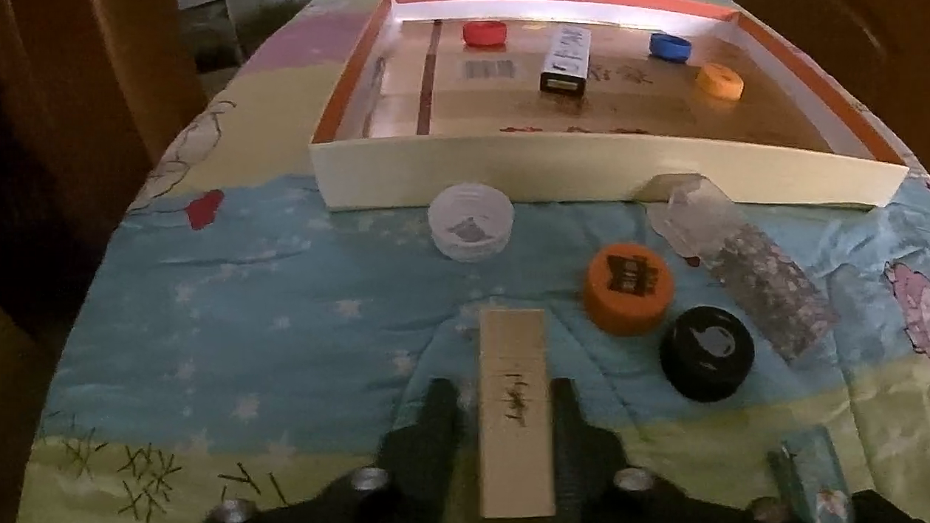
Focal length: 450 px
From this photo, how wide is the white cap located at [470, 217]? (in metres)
0.03 meters
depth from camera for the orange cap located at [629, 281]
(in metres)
0.14 meters
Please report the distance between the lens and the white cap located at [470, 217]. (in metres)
0.16 meters
